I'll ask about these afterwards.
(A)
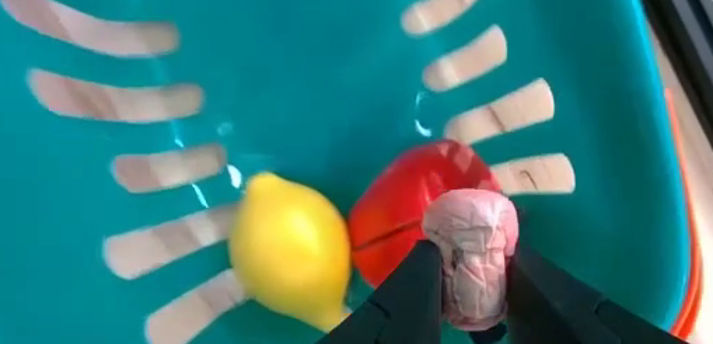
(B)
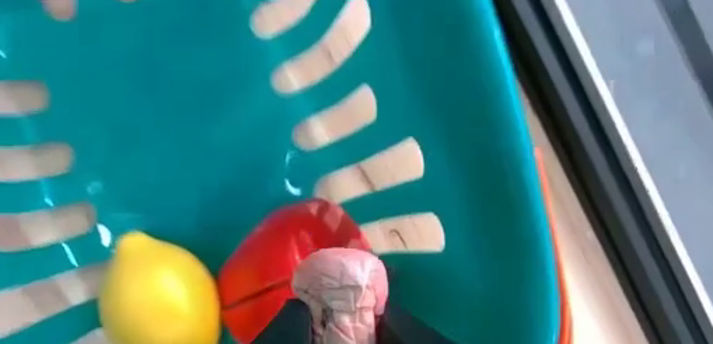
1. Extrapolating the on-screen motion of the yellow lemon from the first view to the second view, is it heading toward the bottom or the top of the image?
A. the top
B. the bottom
B.
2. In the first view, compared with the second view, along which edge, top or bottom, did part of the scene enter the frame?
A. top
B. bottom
B.
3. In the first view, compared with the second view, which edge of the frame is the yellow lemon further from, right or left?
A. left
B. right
A.
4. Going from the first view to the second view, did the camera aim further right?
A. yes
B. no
A.
